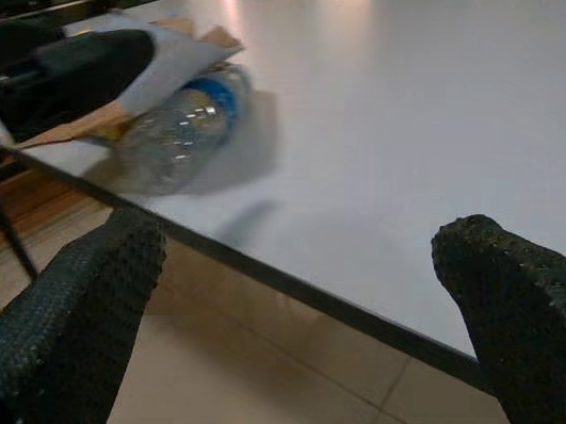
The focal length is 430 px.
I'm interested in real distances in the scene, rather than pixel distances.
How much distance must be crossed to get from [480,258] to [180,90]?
0.244m

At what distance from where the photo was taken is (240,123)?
322 millimetres

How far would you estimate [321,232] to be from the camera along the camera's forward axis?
21.2 centimetres

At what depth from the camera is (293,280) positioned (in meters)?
0.192

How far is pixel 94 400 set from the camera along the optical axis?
0.225ft

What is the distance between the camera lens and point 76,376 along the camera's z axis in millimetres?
64

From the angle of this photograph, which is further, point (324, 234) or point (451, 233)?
point (324, 234)

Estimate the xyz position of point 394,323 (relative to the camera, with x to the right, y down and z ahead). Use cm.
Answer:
(4.1, 4.1, 16.2)

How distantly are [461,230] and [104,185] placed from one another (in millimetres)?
239

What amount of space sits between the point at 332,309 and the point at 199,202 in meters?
0.103

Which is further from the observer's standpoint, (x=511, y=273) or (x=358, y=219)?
(x=358, y=219)

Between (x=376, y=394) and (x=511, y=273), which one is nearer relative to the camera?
(x=511, y=273)

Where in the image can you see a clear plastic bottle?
(175, 132)

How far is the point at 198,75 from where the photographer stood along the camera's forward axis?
0.292 metres

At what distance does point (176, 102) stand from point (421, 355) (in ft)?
0.686

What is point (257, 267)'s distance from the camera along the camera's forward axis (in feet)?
0.677

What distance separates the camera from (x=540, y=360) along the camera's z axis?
69mm

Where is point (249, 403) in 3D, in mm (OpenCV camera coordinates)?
(-67, 384, 886)
